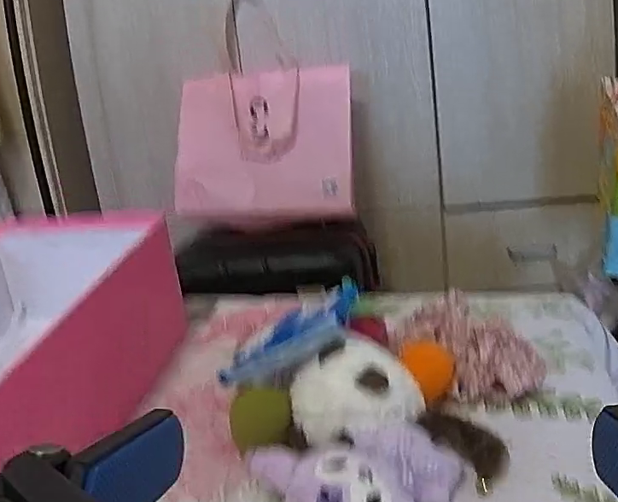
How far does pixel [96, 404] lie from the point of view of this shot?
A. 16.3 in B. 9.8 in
A
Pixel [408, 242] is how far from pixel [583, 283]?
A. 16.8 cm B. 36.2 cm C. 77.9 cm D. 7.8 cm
B
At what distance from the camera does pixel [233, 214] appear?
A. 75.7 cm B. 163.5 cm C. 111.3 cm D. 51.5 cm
C
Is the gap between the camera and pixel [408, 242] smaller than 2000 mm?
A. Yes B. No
A
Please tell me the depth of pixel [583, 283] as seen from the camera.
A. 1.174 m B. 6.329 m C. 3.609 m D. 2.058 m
A
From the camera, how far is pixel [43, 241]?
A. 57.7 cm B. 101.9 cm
A
